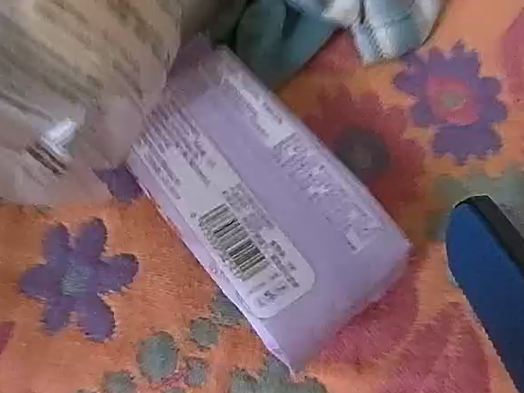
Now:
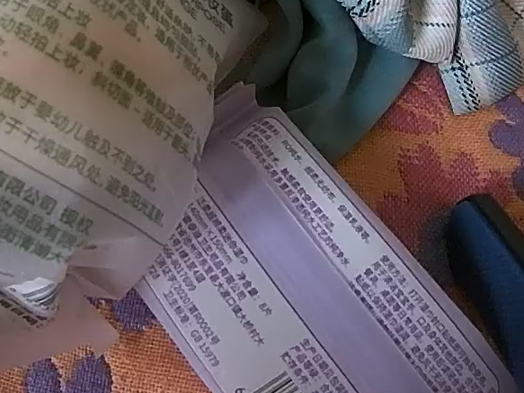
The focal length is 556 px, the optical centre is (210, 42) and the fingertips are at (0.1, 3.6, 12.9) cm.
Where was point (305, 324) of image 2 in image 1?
[238, 173]
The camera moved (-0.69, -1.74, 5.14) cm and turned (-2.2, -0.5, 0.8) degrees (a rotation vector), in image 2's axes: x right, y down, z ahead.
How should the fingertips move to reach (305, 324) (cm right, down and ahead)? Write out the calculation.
Same point in image 1: (238, 173)
Lens distortion: too large to triangulate
Depth ≈ 7.8 cm
Right of the camera ≈ 1.5 cm
Down from the camera ≈ 4.4 cm
From the fingertips = (right, down, depth) - fingertips = (1.5, 4.4, 7.8) - (0.1, 3.6, 12.9) = (1.4, 0.8, -5.1) cm
Between the fingers? no
